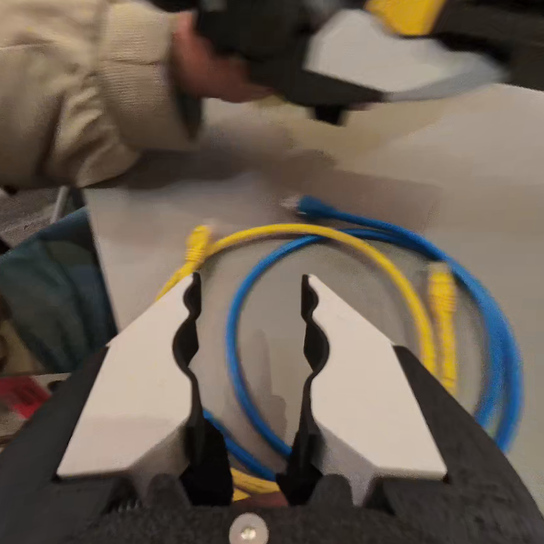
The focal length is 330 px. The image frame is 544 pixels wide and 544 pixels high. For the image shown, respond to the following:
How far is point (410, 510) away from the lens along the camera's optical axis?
5.3 cm

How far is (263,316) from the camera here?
0.213 metres

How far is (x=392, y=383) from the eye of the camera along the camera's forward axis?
8.0 centimetres

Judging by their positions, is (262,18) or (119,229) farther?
(119,229)

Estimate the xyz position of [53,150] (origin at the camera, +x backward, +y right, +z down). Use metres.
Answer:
(-0.258, -0.171, -0.092)

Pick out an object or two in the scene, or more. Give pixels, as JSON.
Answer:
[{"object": "coiled yellow cord", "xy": [286, 230]}]

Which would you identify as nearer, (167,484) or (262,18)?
(167,484)

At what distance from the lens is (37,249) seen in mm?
364

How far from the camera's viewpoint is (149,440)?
0.062 m

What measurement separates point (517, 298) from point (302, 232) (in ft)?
0.469

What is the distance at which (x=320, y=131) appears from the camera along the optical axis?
1.046ft

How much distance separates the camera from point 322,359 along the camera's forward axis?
9.6cm

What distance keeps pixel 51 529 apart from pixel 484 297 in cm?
23.0

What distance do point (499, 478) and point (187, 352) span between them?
0.081 m

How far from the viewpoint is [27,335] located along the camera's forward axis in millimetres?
292

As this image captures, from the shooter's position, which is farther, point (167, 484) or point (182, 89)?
point (182, 89)

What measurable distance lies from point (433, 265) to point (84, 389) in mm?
210

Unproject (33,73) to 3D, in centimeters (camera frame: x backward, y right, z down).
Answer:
(-23.1, -16.3, -13.2)
